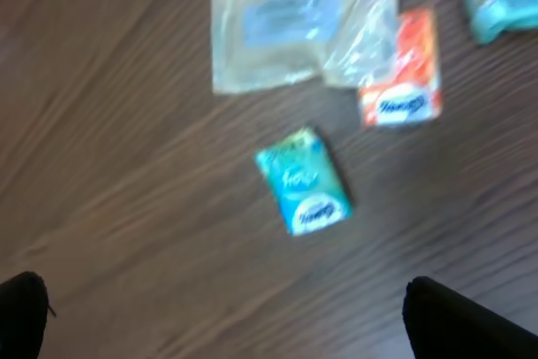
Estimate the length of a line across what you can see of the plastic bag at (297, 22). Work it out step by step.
Real span ≈ 14.5 cm
Edge pixels: (212, 22), (397, 22)
Span in the image = 397 − 212 = 185 px
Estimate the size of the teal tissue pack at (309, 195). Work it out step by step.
Real span ≈ 7.2 cm
Edge pixels: (284, 140), (324, 227)
Span in the image = √((324 − 284)² + (227 − 140)²) = 96 px
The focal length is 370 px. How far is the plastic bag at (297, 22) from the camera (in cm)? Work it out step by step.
Distance from the camera = focal length × real span ÷ span in the image = 370 × 14.5 ÷ 185 = 29.0 cm
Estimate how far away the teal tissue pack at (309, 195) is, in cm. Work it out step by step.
Distance from the camera = focal length × real span ÷ span in the image = 370 × 7.2 ÷ 96 = 27.8 cm
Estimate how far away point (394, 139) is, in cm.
28.3
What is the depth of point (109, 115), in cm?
37.6
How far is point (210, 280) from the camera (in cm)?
35.5
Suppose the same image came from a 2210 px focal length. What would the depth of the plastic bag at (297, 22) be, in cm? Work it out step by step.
Distance from the camera = focal length × real span ÷ span in the image = 2210 × 14.5 ÷ 185 = 173.2 cm
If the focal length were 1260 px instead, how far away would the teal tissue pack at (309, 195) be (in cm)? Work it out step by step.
Distance from the camera = focal length × real span ÷ span in the image = 1260 × 7.2 ÷ 96 = 94.5 cm
